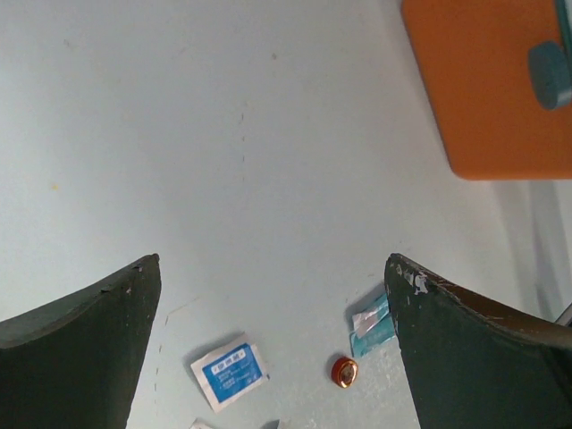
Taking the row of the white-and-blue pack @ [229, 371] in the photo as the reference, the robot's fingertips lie above it.
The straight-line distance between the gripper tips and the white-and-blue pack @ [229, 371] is 0.173m.
